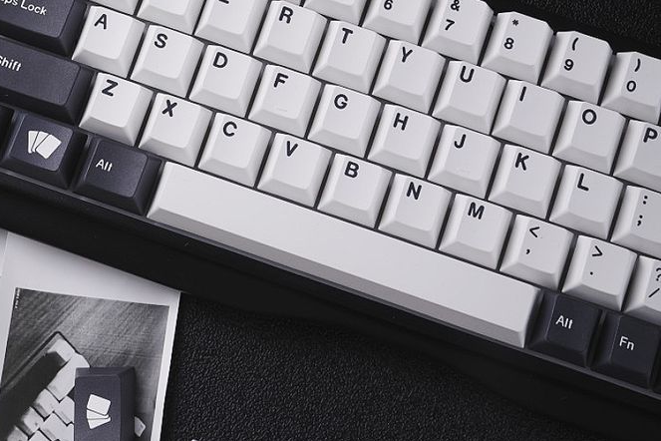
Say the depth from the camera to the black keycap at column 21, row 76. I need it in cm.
49.4 cm
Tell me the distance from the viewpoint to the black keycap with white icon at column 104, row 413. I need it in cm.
50.0 cm
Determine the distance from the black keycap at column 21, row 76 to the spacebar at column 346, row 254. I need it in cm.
11.1 cm
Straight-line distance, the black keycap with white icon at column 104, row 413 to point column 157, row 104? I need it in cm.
9.6 cm
